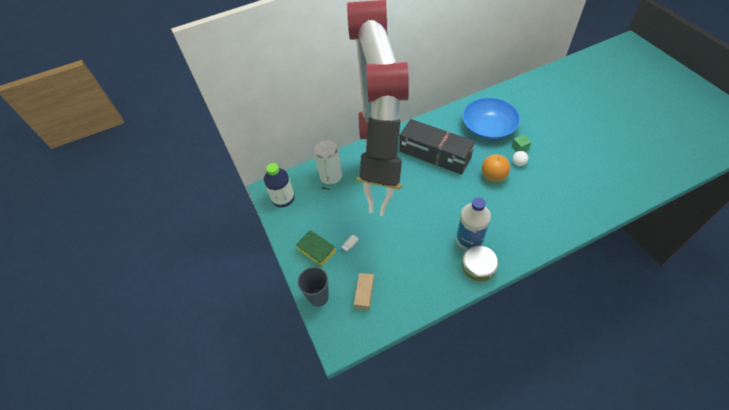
measured distance the can at (479, 263) to the bottle at (473, 224)	0.10 m
the can at (479, 263) camera depth	1.07 m
viewer distance to the bowl at (491, 118)	1.39 m
distance between the bowl at (491, 118) and the box at (364, 291)	0.71 m
